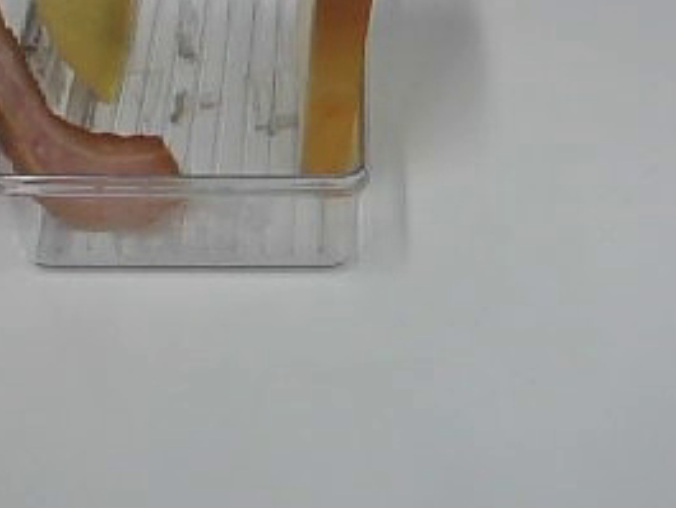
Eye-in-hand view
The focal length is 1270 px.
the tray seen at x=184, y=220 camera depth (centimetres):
46.2
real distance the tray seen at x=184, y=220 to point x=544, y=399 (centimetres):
14.3
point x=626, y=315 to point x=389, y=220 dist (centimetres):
9.8
